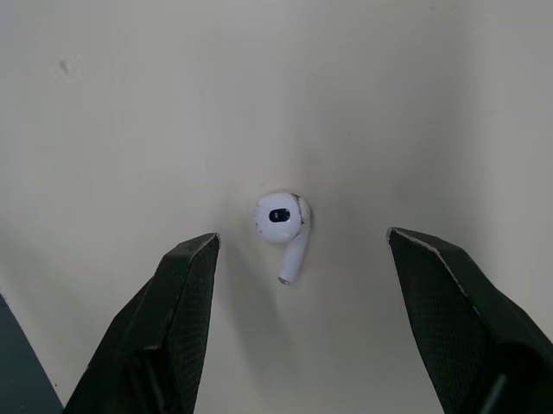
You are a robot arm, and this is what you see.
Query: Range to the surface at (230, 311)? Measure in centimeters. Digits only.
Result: 11.6
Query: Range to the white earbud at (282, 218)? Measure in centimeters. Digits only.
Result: 10.3
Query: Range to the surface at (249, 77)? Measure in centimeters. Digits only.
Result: 9.7
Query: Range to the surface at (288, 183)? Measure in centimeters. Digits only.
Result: 10.3
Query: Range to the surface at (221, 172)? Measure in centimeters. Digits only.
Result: 10.3
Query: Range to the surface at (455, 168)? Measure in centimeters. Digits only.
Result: 10.1
